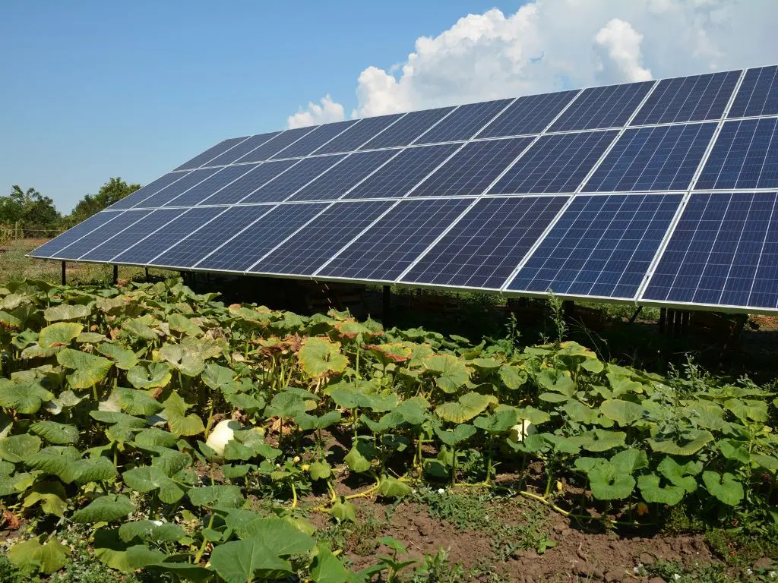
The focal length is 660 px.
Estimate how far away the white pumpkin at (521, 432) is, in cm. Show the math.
Endpoints: (510, 438), (531, 422)
Physical span: about 23.3 cm
Span in pixels = sqrt((531 - 510)^2 + (438 - 422)^2) = 26 px
Distance = focal length * physical span / span in pixels = 660 * 23.3 / 26 = 591.5 cm
